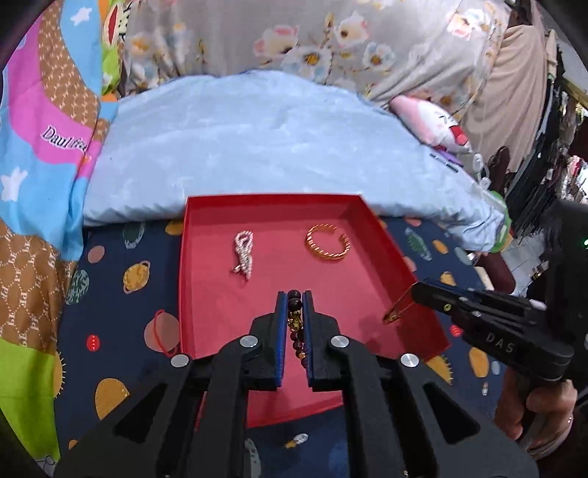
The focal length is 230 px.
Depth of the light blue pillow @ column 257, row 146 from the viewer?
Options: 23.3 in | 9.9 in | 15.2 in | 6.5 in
15.2 in
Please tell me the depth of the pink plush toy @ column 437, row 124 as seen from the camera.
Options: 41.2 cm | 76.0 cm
76.0 cm
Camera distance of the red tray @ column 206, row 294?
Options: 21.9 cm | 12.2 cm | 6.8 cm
21.9 cm
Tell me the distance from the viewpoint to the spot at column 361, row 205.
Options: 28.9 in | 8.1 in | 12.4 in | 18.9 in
12.4 in
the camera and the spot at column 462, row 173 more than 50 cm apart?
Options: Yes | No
Yes
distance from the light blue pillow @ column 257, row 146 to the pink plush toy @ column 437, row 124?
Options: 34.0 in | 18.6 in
34.0 in
